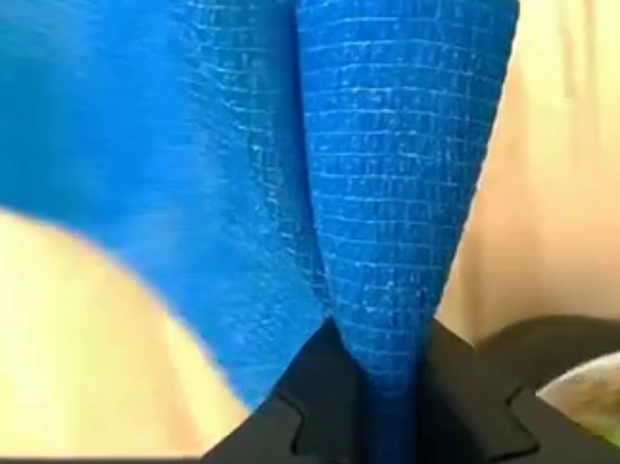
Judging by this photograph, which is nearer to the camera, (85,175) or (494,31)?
(494,31)

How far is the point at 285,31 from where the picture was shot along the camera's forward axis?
0.304 ft

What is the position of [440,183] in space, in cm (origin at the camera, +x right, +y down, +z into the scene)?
(1.7, -0.6, 8.0)

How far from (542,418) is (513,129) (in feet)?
0.565

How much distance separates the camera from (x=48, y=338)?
0.204m

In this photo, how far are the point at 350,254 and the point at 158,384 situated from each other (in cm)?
15.2

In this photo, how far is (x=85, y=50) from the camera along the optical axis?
0.594 feet

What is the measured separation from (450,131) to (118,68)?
0.420 feet

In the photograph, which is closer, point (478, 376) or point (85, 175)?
point (478, 376)

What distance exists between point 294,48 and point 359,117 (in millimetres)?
20

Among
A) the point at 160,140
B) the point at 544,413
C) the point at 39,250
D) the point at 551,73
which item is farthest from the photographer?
the point at 551,73

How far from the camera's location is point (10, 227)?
19.5cm

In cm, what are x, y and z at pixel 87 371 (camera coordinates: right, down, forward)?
(-7.4, 4.7, 20.9)

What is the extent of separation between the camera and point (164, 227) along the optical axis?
0.596 ft

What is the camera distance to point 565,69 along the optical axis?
22.1 cm

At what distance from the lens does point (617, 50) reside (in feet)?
0.731

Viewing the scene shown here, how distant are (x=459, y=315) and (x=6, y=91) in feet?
0.557

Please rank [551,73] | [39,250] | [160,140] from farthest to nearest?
1. [551,73]
2. [39,250]
3. [160,140]

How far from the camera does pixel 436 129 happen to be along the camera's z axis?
0.079 m

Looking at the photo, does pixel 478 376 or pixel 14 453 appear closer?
pixel 478 376

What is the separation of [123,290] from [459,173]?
5.93 inches

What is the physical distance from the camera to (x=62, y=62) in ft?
0.598

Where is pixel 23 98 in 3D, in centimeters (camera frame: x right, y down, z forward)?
(-8.4, -3.9, 18.4)
